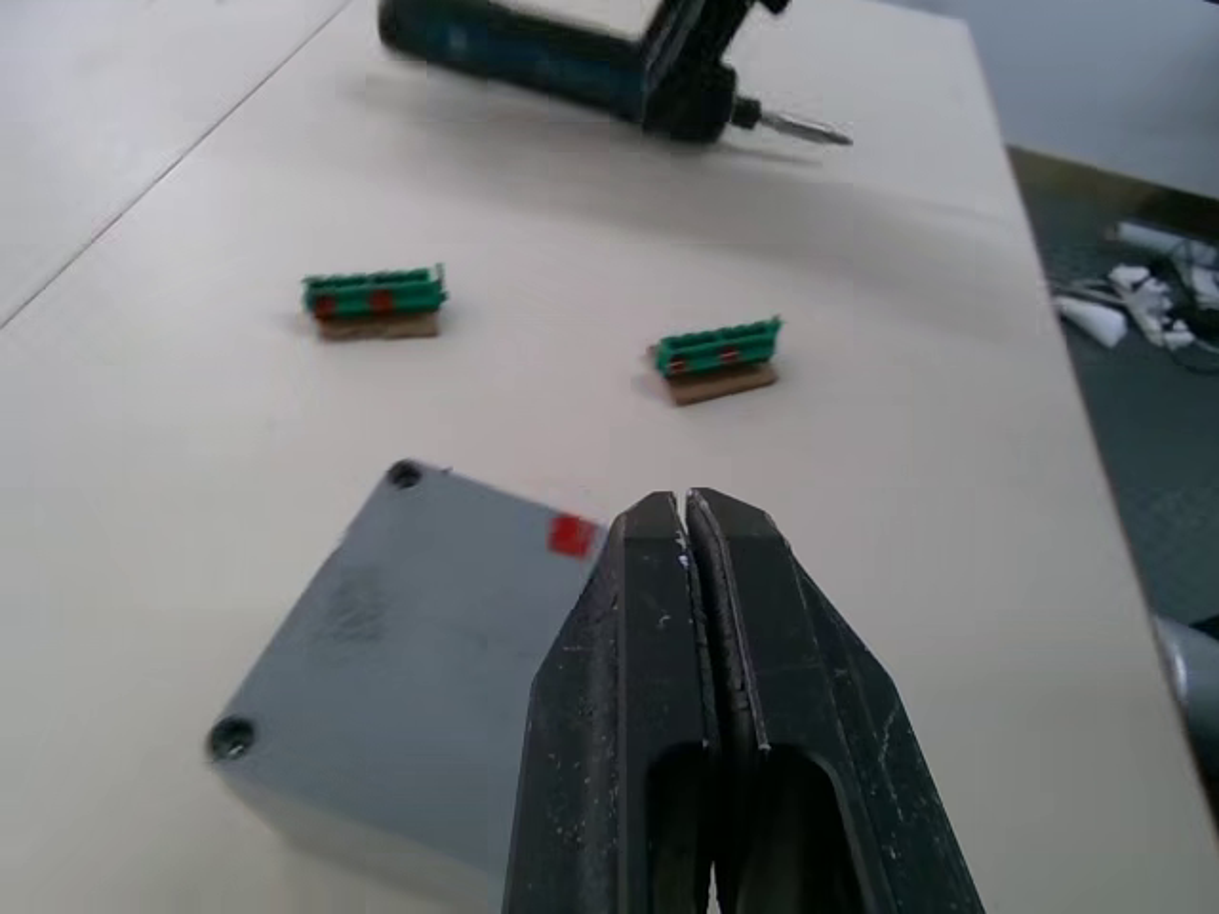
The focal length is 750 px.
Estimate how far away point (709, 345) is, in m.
0.263
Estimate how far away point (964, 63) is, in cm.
50.4
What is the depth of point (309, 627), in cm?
13.6
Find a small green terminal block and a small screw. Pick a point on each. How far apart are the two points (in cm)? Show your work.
Small green terminal block: pixel (747, 343), depth: about 26.9 cm
Small screw: pixel (231, 737), depth: about 12.4 cm
Difference in the image plane: about 14.3 cm
Depth difference = 26.9 - 12.4 = 14.5 cm
Distance = sqrt(difference in the image plane^2 + depth difference^2) = sqrt(14.3^2 + 14.5^2) = 20.4 cm
